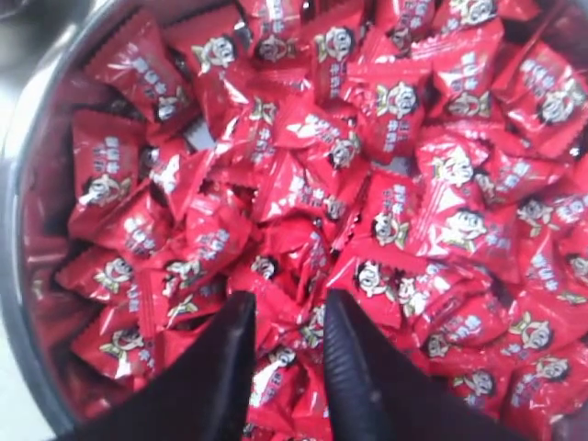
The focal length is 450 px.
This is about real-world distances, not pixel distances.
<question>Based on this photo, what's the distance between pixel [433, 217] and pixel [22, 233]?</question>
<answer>Around 13.9 cm.</answer>
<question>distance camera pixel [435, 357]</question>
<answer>Around 16.7 cm.</answer>
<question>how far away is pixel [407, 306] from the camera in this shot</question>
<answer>Around 16.5 cm.</answer>
